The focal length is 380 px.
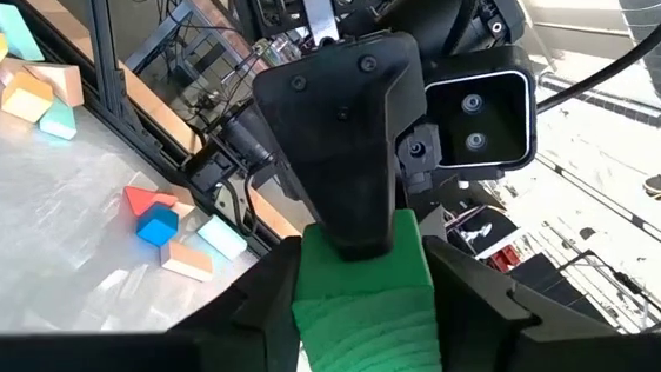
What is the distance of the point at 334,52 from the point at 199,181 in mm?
425

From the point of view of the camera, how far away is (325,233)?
0.094 metres

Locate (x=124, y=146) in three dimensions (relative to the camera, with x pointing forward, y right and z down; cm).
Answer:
(46.8, -25.9, -4.9)

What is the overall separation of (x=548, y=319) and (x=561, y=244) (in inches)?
162.65

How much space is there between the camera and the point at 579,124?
3.631 meters

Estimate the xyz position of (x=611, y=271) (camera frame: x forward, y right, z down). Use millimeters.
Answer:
(3274, 2376, 724)

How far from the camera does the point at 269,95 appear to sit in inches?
4.93

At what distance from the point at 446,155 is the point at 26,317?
296mm

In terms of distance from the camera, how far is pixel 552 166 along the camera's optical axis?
397.8cm

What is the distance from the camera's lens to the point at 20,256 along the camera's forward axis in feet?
0.912

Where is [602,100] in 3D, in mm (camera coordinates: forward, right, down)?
(3262, 2283, -714)

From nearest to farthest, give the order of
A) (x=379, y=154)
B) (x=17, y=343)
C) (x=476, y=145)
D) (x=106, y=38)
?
1. (x=17, y=343)
2. (x=379, y=154)
3. (x=476, y=145)
4. (x=106, y=38)

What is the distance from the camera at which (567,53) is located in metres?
3.538

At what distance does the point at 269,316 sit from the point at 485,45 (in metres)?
0.200

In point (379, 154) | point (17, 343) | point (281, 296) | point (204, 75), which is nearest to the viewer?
point (17, 343)

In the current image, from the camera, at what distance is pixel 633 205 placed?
11.038 feet

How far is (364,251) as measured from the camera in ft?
0.287

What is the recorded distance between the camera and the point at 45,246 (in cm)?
29.8

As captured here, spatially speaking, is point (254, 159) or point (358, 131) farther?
point (254, 159)

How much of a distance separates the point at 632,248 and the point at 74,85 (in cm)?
410.6

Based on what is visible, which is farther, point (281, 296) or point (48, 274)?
point (48, 274)

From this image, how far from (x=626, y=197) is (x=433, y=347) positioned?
13.783ft
